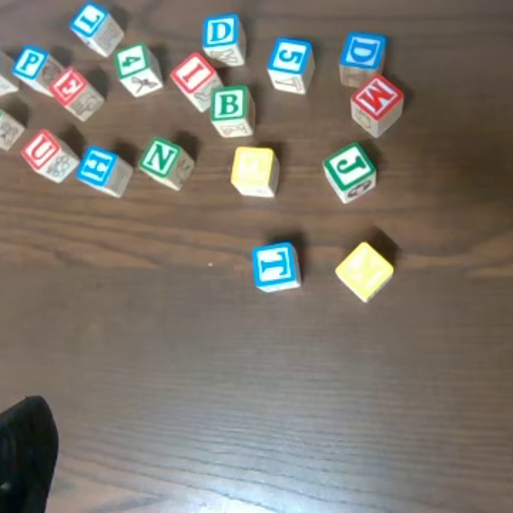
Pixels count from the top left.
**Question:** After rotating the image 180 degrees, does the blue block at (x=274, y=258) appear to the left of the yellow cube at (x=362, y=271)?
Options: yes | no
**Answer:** no

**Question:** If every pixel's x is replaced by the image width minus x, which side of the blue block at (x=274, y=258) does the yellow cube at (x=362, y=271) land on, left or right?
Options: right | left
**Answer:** left

